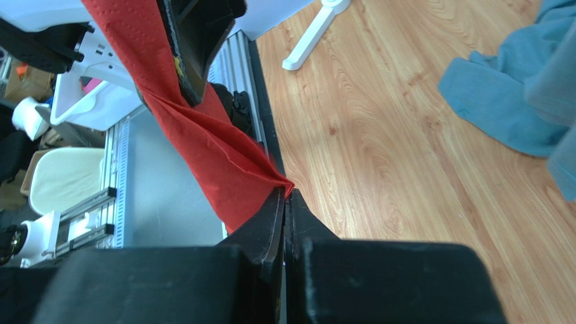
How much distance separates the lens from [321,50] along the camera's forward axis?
2.055 ft

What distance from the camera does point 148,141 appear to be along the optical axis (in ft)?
2.799

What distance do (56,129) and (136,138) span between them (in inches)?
41.17

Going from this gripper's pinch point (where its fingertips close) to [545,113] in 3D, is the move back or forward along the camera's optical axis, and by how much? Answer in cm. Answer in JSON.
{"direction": "forward", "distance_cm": 16.0}

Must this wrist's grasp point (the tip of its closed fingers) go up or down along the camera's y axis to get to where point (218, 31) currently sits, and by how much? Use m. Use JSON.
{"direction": "up", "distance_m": 0.090}

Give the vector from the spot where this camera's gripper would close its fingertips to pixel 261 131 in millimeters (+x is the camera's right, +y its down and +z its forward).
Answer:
(-51, -82, 494)

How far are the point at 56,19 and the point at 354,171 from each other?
17.93 inches

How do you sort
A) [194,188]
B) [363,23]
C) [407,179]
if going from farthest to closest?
[194,188]
[363,23]
[407,179]

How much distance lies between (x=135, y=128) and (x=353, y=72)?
700 millimetres

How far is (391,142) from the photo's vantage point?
487 mm

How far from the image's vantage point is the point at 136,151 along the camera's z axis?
0.869 m

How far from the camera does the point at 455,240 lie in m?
0.400

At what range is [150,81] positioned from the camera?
4.51 inches

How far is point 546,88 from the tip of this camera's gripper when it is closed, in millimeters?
307

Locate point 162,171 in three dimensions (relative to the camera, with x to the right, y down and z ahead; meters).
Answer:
(-0.327, 0.027, 0.775)

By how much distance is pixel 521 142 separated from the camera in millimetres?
381

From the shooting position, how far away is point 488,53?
45.1 centimetres

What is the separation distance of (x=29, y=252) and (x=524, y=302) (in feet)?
3.831

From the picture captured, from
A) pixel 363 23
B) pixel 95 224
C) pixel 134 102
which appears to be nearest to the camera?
pixel 363 23

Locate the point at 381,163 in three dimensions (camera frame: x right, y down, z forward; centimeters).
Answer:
(16.2, 0.4, 48.5)

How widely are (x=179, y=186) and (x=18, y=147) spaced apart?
302.3 centimetres

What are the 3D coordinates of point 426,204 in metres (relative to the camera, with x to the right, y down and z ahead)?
(0.212, 0.066, 0.432)

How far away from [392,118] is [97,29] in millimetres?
474

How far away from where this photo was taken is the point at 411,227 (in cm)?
43.3

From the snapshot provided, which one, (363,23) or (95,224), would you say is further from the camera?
(95,224)

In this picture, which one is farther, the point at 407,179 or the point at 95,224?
the point at 95,224

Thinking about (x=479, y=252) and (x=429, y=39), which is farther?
(x=429, y=39)
